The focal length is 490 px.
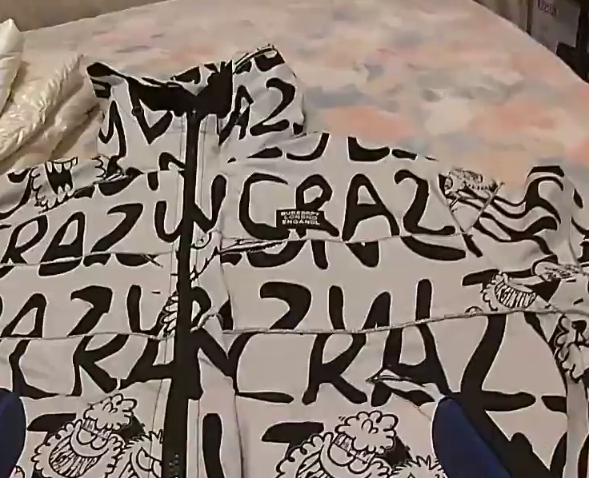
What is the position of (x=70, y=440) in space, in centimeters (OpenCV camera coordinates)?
(-12.8, 11.9, 25.1)

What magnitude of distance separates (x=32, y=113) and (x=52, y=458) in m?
0.489

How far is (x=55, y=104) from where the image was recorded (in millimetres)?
615

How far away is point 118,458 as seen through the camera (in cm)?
24.0

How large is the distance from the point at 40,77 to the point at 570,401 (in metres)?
0.727

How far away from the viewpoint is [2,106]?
1.823ft

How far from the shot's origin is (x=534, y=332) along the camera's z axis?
14.10 inches

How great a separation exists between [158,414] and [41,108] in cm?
49.5

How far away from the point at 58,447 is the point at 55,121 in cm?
50.6

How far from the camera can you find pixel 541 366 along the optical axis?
331 millimetres

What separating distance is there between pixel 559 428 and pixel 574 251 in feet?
0.730

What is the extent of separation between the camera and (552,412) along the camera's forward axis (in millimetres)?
296

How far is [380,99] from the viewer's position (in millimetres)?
707

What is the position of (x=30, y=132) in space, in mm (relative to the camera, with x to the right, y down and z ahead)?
(-337, -143, 567)

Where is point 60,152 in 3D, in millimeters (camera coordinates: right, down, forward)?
(-321, -124, 625)

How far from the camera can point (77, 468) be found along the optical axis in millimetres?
235

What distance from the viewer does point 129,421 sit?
0.260m
